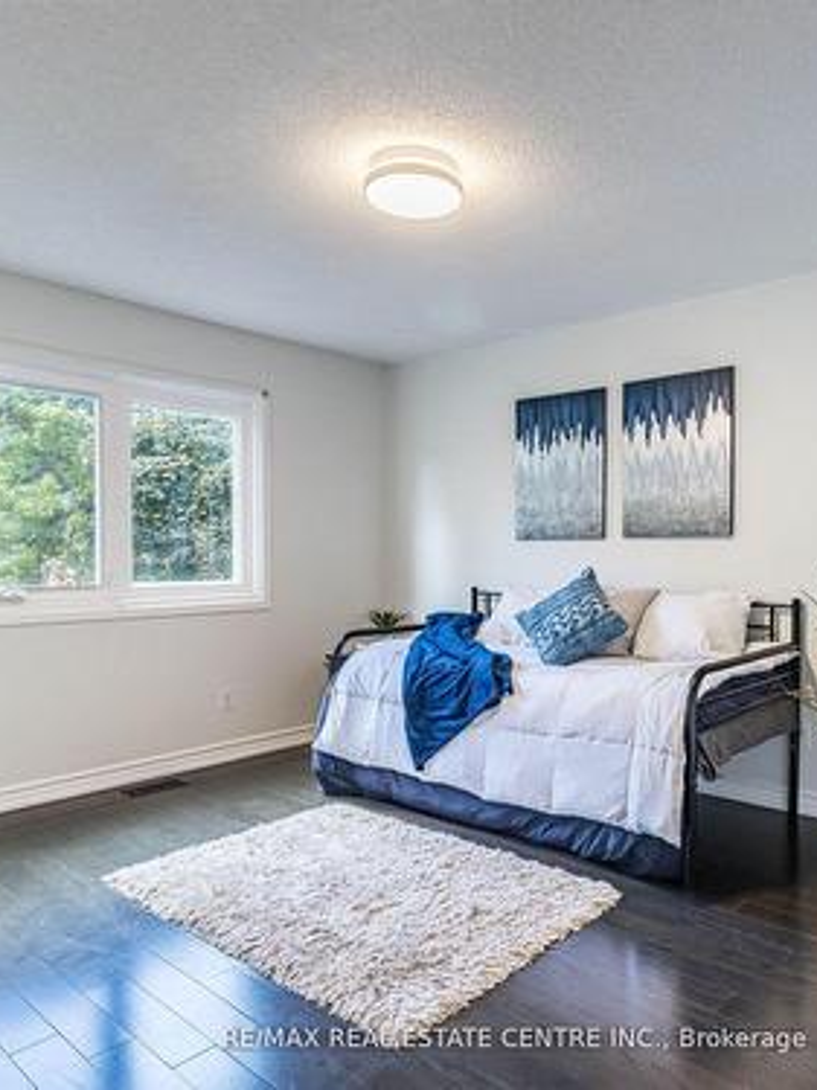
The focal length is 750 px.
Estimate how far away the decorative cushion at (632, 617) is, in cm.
376.0
